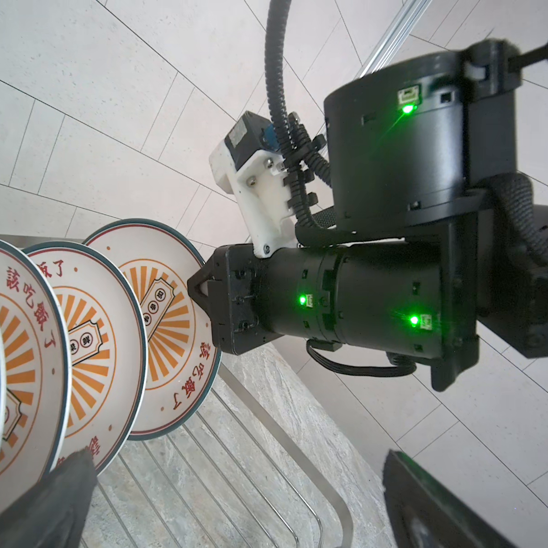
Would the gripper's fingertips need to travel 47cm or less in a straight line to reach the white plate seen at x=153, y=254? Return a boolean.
true
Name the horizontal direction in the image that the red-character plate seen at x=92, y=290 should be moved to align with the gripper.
right
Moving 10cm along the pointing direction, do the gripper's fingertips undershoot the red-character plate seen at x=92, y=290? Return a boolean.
true
